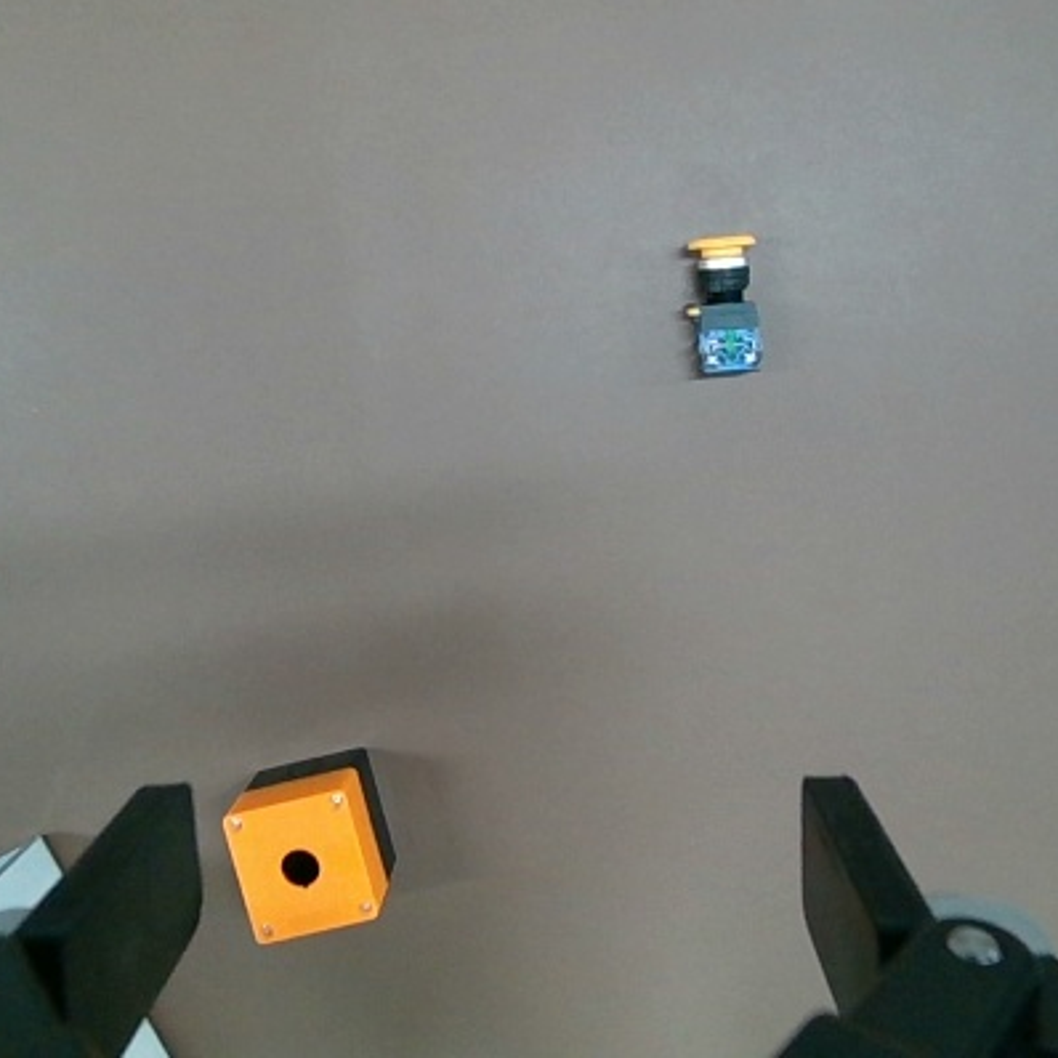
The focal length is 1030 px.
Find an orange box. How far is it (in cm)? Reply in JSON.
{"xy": [304, 830], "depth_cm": 57.2}
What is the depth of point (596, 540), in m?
0.619
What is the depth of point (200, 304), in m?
0.610
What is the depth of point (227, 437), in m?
0.617
